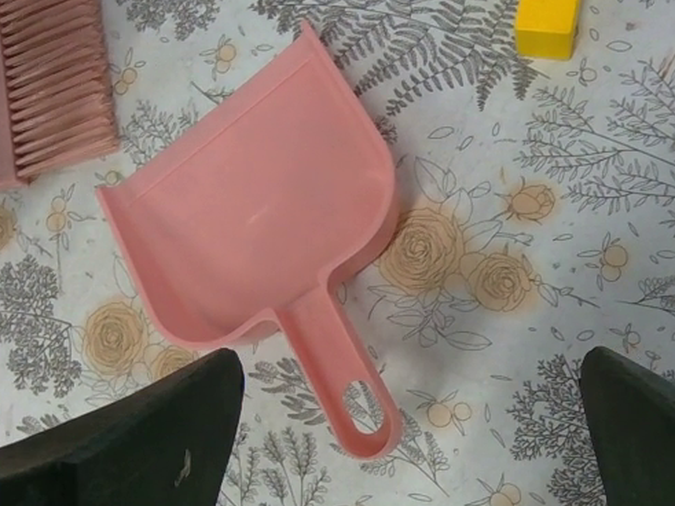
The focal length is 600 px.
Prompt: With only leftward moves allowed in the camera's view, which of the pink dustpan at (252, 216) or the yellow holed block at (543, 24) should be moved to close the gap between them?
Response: the yellow holed block

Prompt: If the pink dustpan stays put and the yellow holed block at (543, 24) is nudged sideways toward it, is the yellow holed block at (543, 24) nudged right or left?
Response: left

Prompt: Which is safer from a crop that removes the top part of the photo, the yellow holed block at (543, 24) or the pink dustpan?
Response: the pink dustpan

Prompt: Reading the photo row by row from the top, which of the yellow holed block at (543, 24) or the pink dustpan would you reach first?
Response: the yellow holed block

